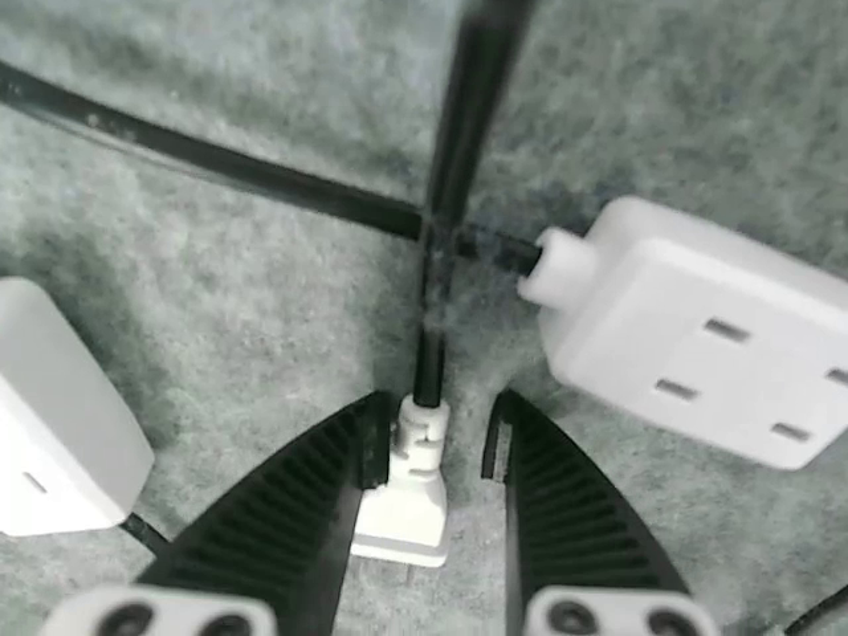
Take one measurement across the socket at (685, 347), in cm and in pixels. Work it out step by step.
Actual span ≈ 3.3 cm
Edge pixels: (654, 425), (733, 232)
Apparent span = sqrt((733 - 654)^2 + (425 - 232)^2) = 209 px
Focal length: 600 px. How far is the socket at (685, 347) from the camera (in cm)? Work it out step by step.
Depth = focal length * actual span / apparent span = 600 * 3.3 / 209 = 9.5 cm
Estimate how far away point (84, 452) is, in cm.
11.8
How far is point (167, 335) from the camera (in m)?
0.119
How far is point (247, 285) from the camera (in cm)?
11.1
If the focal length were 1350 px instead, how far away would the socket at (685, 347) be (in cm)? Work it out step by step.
Depth = focal length * actual span / apparent span = 1350 * 3.3 / 209 = 21.3 cm
